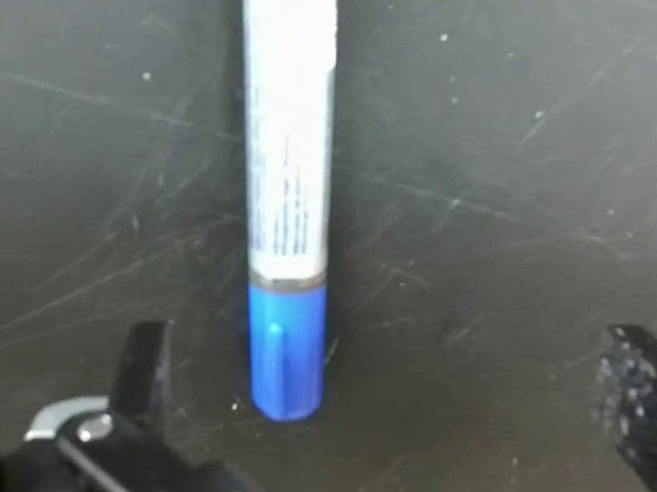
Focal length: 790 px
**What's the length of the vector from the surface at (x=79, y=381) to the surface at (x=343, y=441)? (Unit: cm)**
about 7.2 centimeters

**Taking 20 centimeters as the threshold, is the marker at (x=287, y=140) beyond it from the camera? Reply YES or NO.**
NO

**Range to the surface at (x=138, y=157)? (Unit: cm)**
about 17.7 centimeters

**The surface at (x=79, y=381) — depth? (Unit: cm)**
about 19.6 centimeters

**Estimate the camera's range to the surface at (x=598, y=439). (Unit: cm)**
about 22.6 centimeters

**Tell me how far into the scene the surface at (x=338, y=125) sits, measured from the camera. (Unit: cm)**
about 18.1 centimeters

